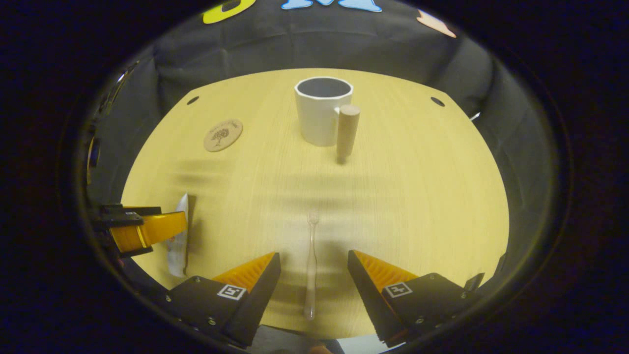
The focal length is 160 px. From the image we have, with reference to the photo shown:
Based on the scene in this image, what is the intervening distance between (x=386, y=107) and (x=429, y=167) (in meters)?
0.195

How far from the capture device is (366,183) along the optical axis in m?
0.225

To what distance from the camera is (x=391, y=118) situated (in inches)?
11.55

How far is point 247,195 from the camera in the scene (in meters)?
0.223

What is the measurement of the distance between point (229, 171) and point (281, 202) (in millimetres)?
117

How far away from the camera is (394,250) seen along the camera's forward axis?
0.577 feet

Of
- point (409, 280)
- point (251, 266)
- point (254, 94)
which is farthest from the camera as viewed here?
point (254, 94)

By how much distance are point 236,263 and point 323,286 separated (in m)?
0.123

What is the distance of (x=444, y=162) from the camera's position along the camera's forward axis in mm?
236

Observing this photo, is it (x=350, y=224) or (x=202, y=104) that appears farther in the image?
(x=202, y=104)

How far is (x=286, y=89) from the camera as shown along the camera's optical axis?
363 millimetres

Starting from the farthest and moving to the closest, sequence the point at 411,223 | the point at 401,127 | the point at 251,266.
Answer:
the point at 401,127 > the point at 411,223 > the point at 251,266

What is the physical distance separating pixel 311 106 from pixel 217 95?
438 millimetres

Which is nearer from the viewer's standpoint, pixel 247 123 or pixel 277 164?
pixel 277 164

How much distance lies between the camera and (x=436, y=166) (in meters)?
0.233

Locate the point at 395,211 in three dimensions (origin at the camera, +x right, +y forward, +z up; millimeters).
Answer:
(115, 203, -49)

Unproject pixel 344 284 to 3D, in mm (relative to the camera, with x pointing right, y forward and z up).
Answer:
(37, 160, -150)

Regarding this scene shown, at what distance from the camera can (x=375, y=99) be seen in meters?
0.330

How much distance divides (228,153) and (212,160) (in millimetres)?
39

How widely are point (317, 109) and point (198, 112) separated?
414mm

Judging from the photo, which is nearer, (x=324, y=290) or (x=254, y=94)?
(x=324, y=290)

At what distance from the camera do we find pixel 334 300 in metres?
0.148

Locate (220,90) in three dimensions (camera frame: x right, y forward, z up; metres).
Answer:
(-0.346, 0.405, 0.375)
